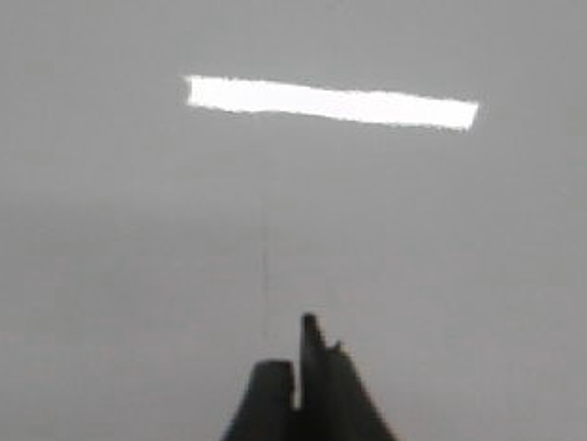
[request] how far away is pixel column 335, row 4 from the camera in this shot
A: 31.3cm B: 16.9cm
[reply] A
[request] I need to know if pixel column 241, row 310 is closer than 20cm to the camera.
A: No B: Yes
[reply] A
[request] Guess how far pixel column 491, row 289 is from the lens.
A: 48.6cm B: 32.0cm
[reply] B
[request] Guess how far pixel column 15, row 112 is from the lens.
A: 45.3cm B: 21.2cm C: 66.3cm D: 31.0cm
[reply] D
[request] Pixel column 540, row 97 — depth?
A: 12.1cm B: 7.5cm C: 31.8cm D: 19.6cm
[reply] C
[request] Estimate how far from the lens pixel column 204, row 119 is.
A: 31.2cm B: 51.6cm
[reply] A
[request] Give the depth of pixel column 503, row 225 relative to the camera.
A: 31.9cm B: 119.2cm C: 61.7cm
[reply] A
